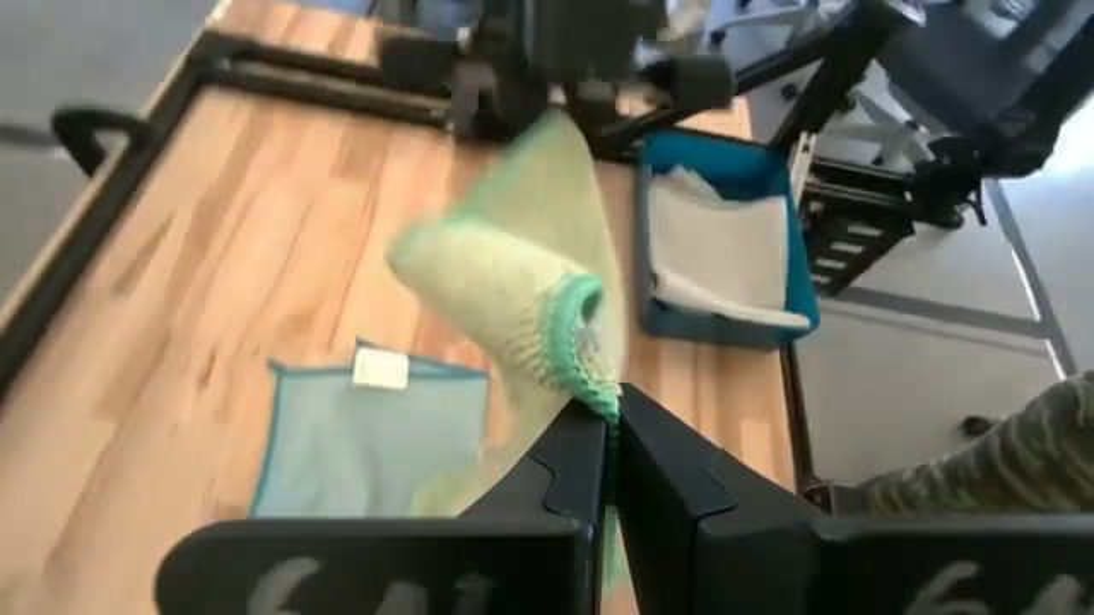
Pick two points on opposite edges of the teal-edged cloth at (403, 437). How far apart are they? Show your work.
Actual span ≈ 18.9 cm
Opposite edges: (269, 437), (482, 437)
Span in the image = 482 - 269 = 213 px
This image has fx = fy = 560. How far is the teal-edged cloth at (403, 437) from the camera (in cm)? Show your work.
Depth = focal length * actual span / span in the image = 560 * 18.9 / 213 = 49.7 cm
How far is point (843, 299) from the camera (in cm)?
178.9
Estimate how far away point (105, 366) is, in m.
0.49
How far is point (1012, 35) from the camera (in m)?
1.70
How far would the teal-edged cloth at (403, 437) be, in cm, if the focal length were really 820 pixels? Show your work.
Depth = focal length * actual span / span in the image = 820 * 18.9 / 213 = 72.8 cm
